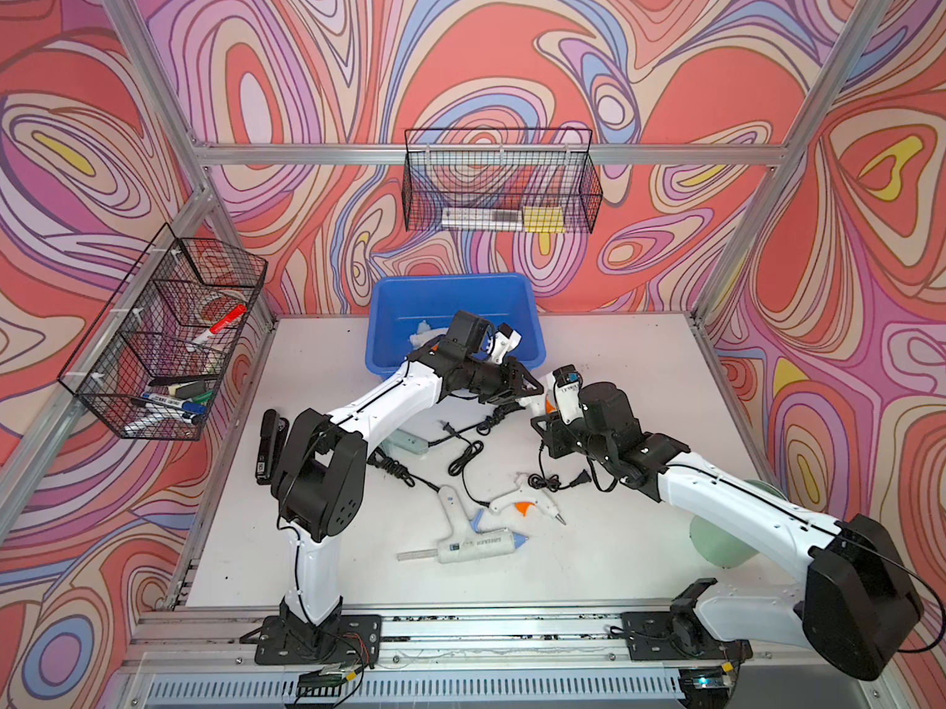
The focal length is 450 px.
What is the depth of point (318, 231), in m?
1.071
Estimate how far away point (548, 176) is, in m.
0.979
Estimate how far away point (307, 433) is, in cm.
51.8
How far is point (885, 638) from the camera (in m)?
0.415
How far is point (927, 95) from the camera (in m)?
0.658
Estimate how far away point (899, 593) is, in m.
0.429
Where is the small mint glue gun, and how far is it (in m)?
(423, 329), 1.163 m
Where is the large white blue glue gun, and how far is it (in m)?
(467, 542), 0.810 m
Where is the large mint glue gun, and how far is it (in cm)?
(408, 440), 96.0 cm
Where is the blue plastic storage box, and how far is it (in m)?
(404, 302), 1.165 m
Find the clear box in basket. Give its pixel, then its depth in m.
(453, 218), 0.838 m
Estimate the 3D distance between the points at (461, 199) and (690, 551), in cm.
86.1
